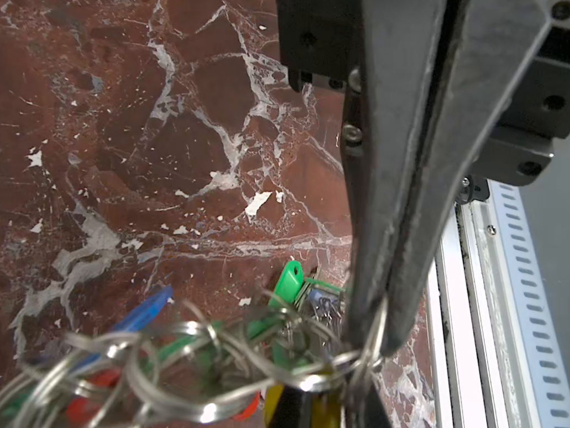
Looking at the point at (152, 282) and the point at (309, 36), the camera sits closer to the point at (309, 36).
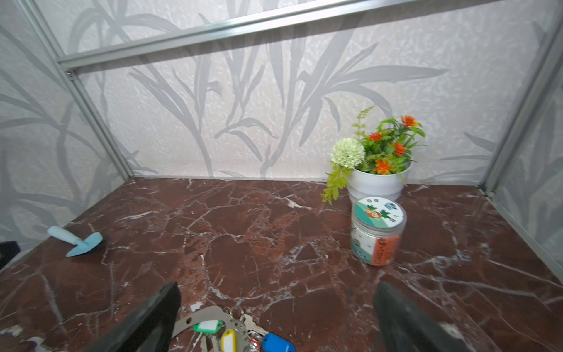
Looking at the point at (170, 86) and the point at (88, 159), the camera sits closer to the point at (170, 86).
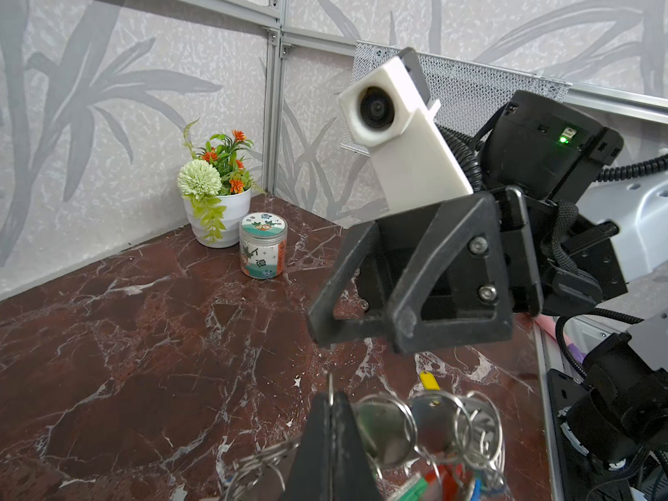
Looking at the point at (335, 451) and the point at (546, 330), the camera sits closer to the point at (335, 451).
